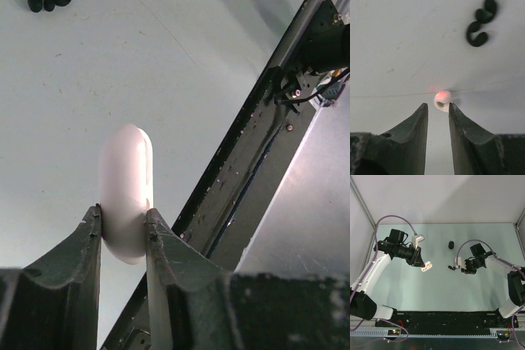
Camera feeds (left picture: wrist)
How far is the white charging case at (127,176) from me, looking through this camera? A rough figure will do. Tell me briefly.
Somewhere near 0.14m.
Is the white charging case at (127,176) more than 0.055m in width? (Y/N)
N.
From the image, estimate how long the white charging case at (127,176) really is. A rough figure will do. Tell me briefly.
Best guess, 0.06m.
